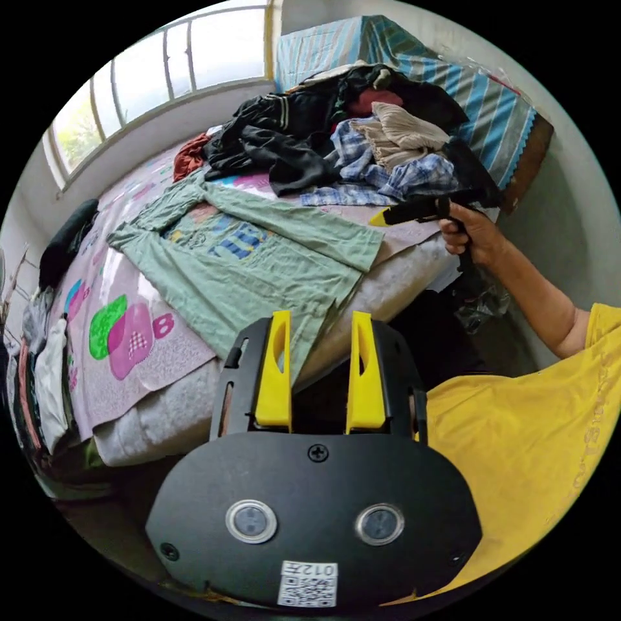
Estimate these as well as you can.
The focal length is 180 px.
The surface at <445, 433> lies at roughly 19 cm from the camera.
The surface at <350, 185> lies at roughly 40 cm from the camera.
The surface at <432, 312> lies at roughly 48 cm from the camera.
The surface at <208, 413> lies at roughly 19 cm from the camera.
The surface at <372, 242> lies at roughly 30 cm from the camera.
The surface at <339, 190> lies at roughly 39 cm from the camera.
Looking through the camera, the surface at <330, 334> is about 24 cm away.
